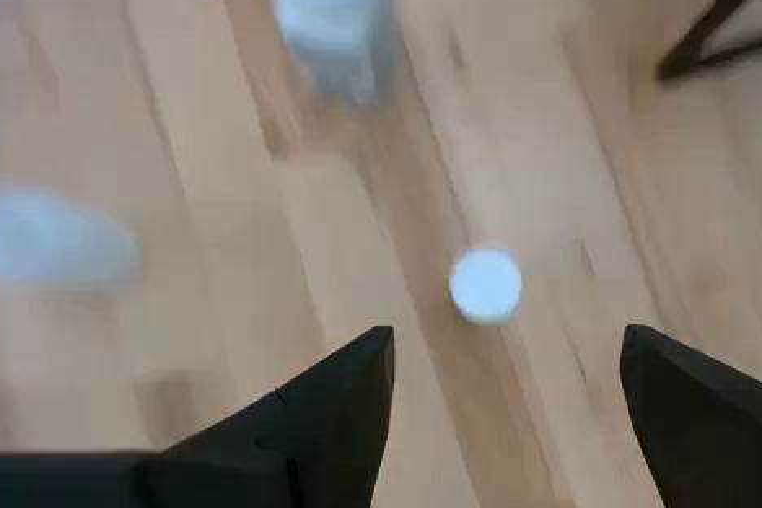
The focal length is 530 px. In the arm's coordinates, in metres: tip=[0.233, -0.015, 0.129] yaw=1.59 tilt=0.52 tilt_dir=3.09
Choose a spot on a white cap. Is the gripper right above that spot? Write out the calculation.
White cap: pixel (486, 274)
Where the gripper would land: (473, 347)
Error right in the picture ≈ 0.001 m
Error up in the picture ≈ 0.027 m
Picture right, in the arm's axes = (cos(yaw), sin(yaw)) = (cos(1.59), sin(1.59)) = (-0.019, 1.000)
Picture up, in the arm's axes = (-sin(yaw), cos(yaw)) = (-1.000, -0.019)
Move = error right · picture right + error up · picture up = 0.001 · (-0.019, 1.000) + 0.027 · (-1.000, -0.019) = (-0.027, 0.000) m
New position = tip + move = (0.233, -0.015) + (-0.027, 0.000) = (0.206, -0.015) m
Length of the move = √((-0.027)² + 0.000²) = 0.027 m
Lined up (within 0.02 m)? 0.027 ≥ 0.02, so no
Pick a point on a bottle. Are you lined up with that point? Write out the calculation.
Bottle: pixel (334, 17)
Where the gripper would land: (473, 347)
Error right in the picture ≈ -0.054 m
Error up in the picture ≈ 0.117 m
Picture right, in the arm's axes = (cos(yaw), sin(yaw)) = (cos(1.59), sin(1.59)) = (-0.019, 1.000)
Picture up, in the arm's axes = (-sin(yaw), cos(yaw)) = (-1.000, -0.019)
Move = error right · picture right + error up · picture up = -0.054 · (-0.019, 1.000) + 0.117 · (-1.000, -0.019) = (-0.116, -0.056) m
New position = tip + move = (0.233, -0.015) + (-0.116, -0.056) = (0.117, -0.071) m
Length of the move = √((-0.116)² + (-0.056)²) = 0.129 m
Lined up (within 0.02 m)? 0.129 ≥ 0.02, so no
